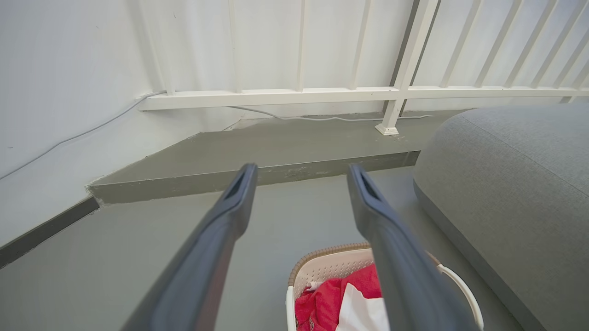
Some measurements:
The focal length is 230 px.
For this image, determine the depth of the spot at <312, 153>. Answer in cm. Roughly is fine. Roughly 75 centimetres
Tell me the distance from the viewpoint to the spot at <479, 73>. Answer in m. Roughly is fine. Roughly 0.89 metres
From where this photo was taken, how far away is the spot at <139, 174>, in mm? Roughly 623 millimetres
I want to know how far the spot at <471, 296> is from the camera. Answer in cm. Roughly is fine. Roughly 33 centimetres
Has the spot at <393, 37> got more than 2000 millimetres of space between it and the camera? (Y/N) N
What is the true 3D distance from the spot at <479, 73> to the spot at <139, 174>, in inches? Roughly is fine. Roughly 51 inches
